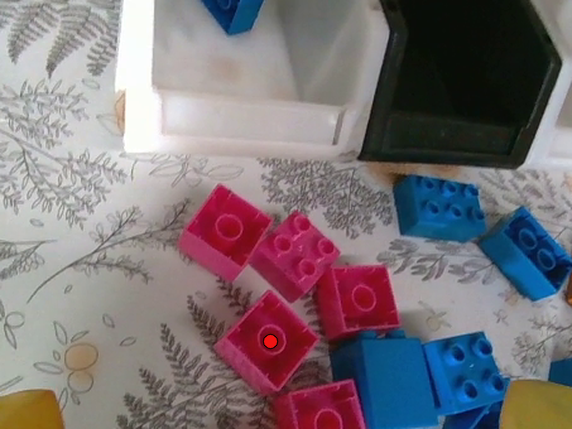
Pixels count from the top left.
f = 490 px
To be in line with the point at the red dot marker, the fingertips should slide 0.3cm to the left.
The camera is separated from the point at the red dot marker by 21.3cm.
